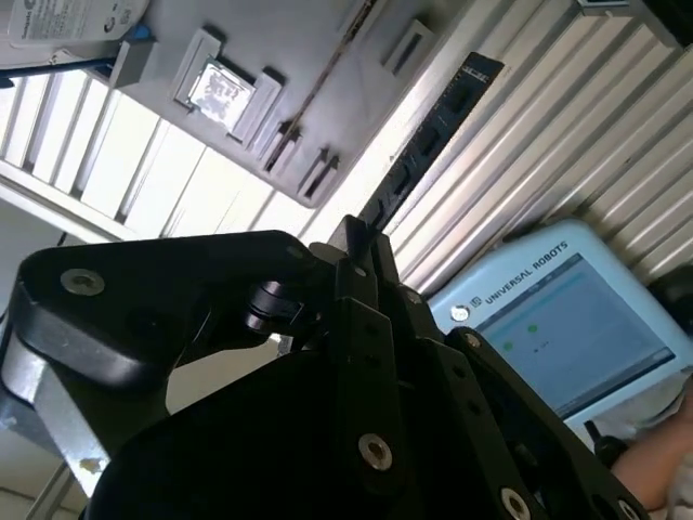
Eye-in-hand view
depth of the point at [266, 401]	7.4 centimeters
closest between the point at [460, 442] and the point at [644, 180]	The point at [460, 442]
depth of the point at [643, 95]	31.2 centimeters
camera depth of the point at [153, 119]	32.8 centimeters
the point at [354, 154] depth beyond the point at [120, 325]	26.5 centimeters
est. distance the point at [460, 442] to the point at [120, 325]	5.9 centimeters
